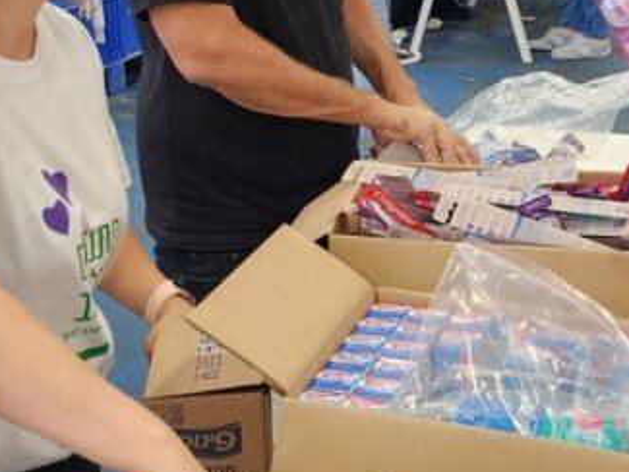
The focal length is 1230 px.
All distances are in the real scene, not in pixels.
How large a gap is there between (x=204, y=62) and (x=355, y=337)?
1.81ft

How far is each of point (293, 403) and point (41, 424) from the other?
0.80ft

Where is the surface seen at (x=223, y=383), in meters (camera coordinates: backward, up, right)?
(-1.43, -0.17, -0.10)

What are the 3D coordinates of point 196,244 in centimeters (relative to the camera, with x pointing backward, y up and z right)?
(-198, -1, -18)

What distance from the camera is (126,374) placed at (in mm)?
3324

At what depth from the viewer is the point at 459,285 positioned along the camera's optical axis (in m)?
1.45

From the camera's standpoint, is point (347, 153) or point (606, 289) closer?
point (606, 289)

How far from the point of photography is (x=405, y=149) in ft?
7.02

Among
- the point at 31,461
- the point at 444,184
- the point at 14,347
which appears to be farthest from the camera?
the point at 444,184

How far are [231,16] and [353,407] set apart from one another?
760 mm

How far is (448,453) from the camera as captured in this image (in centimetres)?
116

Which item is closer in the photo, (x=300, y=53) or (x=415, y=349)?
(x=415, y=349)

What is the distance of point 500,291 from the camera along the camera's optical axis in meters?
1.43

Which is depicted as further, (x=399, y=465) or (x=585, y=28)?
(x=585, y=28)

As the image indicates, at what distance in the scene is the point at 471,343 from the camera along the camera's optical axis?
133 cm

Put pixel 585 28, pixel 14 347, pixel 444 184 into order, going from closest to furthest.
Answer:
pixel 14 347 < pixel 444 184 < pixel 585 28

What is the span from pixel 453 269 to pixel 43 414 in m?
0.56

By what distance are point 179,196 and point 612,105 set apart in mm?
1608

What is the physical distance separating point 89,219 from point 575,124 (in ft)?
6.54

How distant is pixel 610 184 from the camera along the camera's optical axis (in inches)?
67.3

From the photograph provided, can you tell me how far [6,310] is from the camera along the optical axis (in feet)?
3.62

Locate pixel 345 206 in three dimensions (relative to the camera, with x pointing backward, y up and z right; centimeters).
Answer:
(-166, 4, 4)

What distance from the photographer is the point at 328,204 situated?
1.69 m
